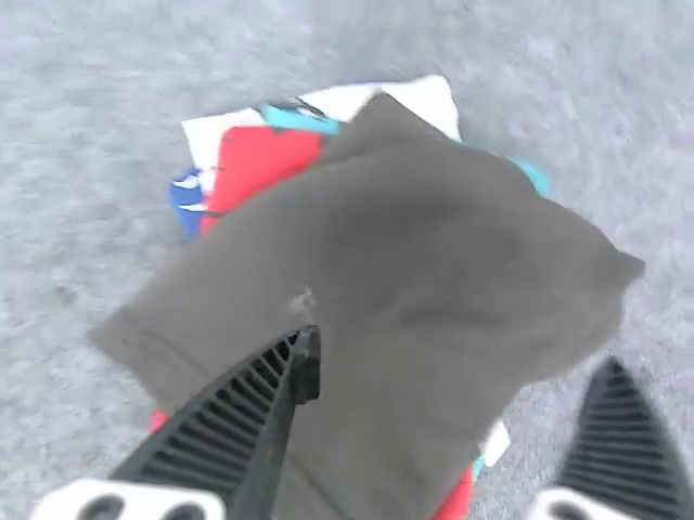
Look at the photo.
Looking at this photo, what's the depth of the dark shirt at x=434, y=271? -> It's roughly 22.8 cm from the lens.
The blue shirt at x=184, y=200 is how far from the camera? -> Close to 26.9 cm.
How much farther from the viewer is the spot at x=79, y=102 than the spot at x=243, y=276? -> 7.7 cm, approximately.
Quick one: how much further out is the spot at x=651, y=191 than the red shirt at x=255, y=164? -> The spot at x=651, y=191 is farther by 6.9 cm.
From the viewpoint of this shot, is the spot at x=87, y=470 under 12 cm away? Answer yes or no. -> no
quick check: the spot at x=137, y=434 or the spot at x=474, y=145 closer to cam? -> Pretty sure it's the spot at x=137, y=434.
